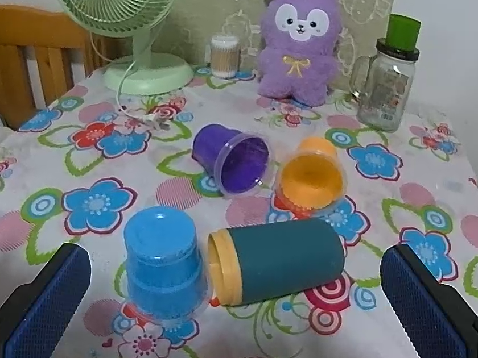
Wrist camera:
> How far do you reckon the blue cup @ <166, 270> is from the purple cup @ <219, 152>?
Approximately 15.6cm
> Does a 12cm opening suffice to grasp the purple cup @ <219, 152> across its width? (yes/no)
Yes
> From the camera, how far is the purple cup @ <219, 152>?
Approximately 36.1cm
